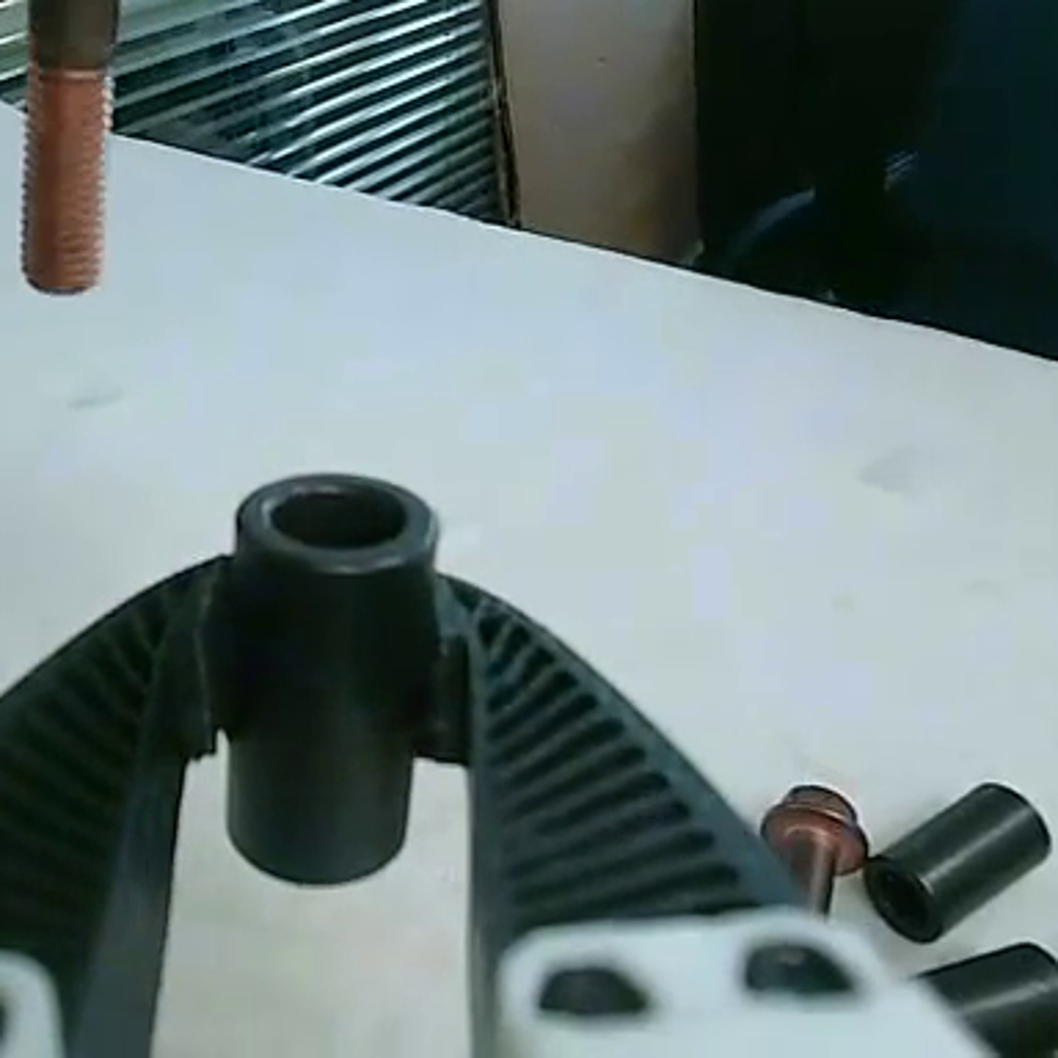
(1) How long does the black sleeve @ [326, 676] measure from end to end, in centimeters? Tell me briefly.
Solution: Based on the photo, the length of the black sleeve @ [326, 676] is estimated at 4.2cm.
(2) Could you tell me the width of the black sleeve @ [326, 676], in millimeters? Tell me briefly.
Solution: Edge to edge, the black sleeve @ [326, 676] spans 23mm.
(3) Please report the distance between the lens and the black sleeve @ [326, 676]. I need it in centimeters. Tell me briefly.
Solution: Measured from the camera, the black sleeve @ [326, 676] is 11.9cm away.
